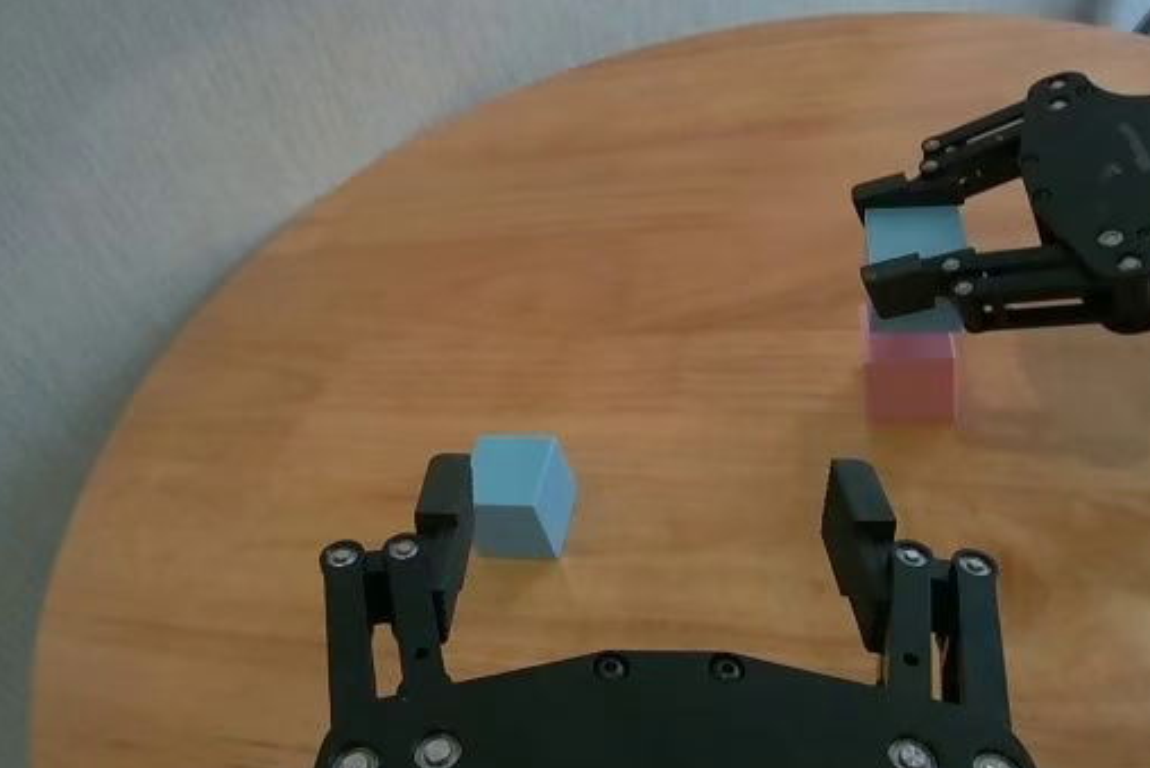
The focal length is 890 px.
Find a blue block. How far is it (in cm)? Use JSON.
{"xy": [899, 232], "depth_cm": 28.8}
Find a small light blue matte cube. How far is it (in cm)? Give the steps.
Location: (521, 474)
Edge pixels: (525, 436), (525, 558)
Span in pixels = 558 - 436 = 122 px
Real span ≈ 4.2 cm
Distance from the camera = focal length * real span / span in pixels = 890 * 4.2 / 122 = 30.6 cm
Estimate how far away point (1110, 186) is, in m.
0.25
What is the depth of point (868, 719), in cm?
10.3
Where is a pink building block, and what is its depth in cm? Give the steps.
Location: (908, 363)
Edge pixels: (865, 363), (956, 363)
Span in pixels = 956 - 865 = 91 px
Real span ≈ 2.9 cm
Distance from the camera = focal length * real span / span in pixels = 890 * 2.9 / 91 = 28.4 cm
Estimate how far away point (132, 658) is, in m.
0.31
